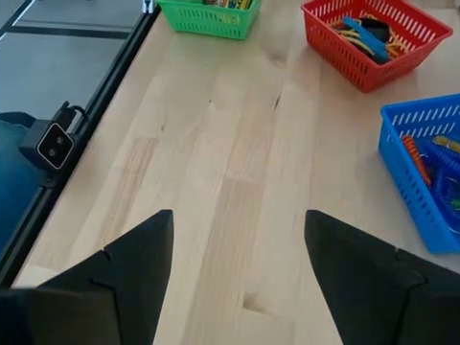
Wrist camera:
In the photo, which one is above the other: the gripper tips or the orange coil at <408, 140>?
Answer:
the orange coil at <408, 140>
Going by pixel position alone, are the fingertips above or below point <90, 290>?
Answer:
above
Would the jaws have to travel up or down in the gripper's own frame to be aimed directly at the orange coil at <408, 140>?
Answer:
down
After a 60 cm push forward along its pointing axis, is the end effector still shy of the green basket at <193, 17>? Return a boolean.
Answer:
false
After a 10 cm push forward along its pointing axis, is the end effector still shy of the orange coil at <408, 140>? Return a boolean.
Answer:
true
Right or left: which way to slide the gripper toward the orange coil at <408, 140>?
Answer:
right
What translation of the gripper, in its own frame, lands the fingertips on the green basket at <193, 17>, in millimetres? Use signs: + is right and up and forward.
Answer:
[-44, 108, 430]
